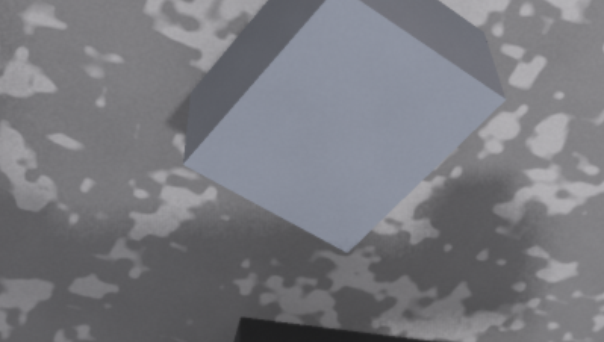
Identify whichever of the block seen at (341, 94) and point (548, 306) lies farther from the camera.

point (548, 306)

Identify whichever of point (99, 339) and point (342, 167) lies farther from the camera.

point (99, 339)

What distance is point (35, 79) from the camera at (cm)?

19.3

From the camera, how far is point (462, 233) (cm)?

22.1

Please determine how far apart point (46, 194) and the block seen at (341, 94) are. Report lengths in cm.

7.3

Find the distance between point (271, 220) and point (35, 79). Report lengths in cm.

5.6

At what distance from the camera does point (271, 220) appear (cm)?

21.7

